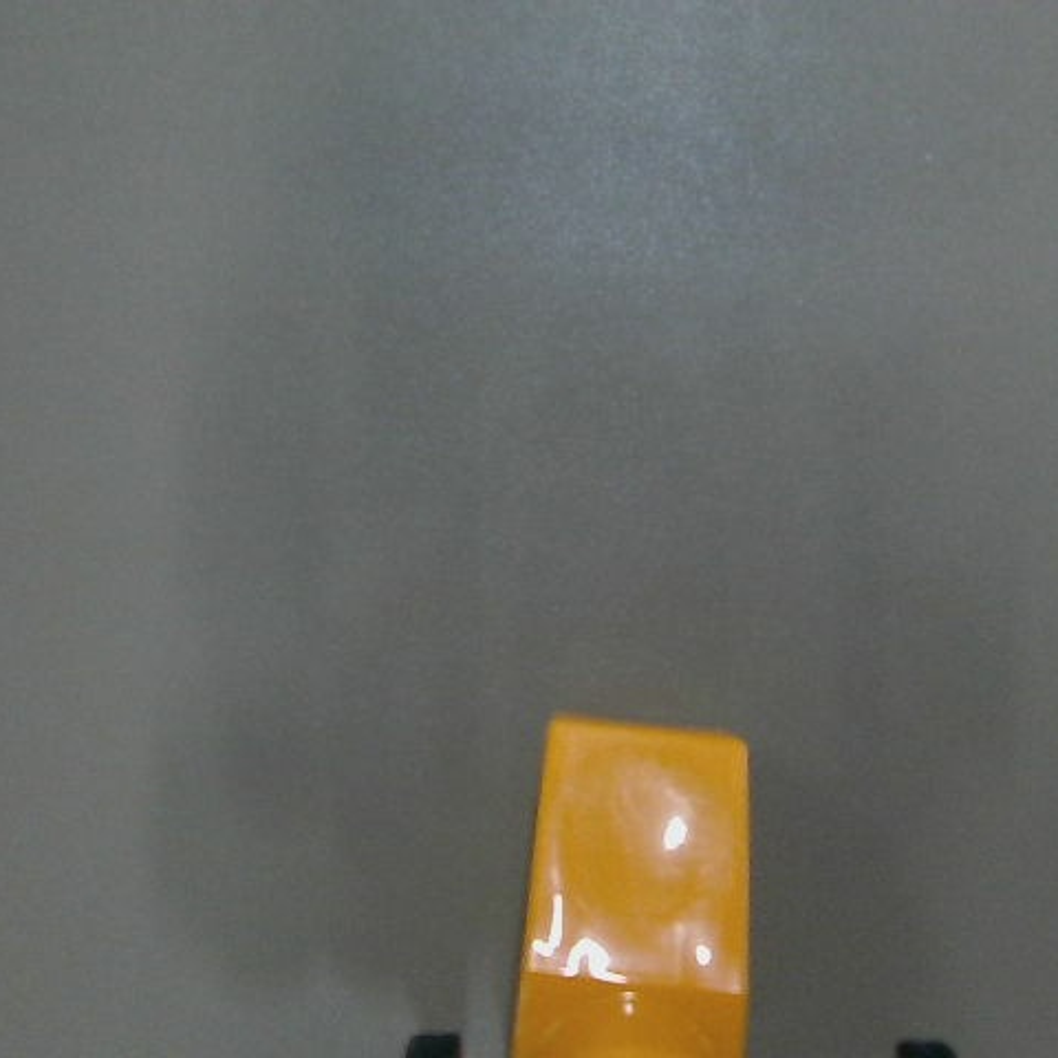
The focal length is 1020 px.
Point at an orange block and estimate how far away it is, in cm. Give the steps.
Location: (638, 893)
Edge pixels: (529, 886), (747, 895)
Apparent span = sqrt((747 - 529)^2 + (895 - 886)^2) = 218 px
Real span: about 3.1 cm
Distance from the camera = focal length * real span / apparent span = 1020 * 3.1 / 218 = 14.5 cm
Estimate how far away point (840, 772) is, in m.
0.180
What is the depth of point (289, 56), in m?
0.191
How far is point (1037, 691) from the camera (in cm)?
18.3
